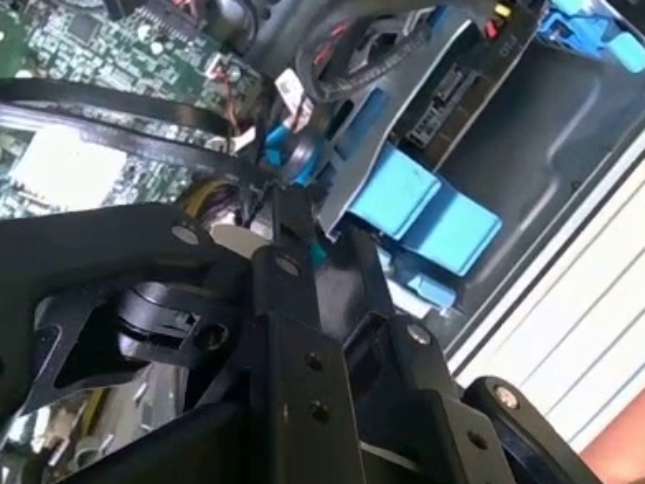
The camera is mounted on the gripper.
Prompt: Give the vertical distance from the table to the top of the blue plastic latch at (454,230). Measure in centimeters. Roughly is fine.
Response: 15

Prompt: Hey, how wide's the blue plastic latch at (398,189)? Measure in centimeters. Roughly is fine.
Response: 2

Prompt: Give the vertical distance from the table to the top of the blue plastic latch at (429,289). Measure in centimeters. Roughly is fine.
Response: 16

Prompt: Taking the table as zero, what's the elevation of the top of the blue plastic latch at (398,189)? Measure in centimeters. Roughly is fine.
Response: 15

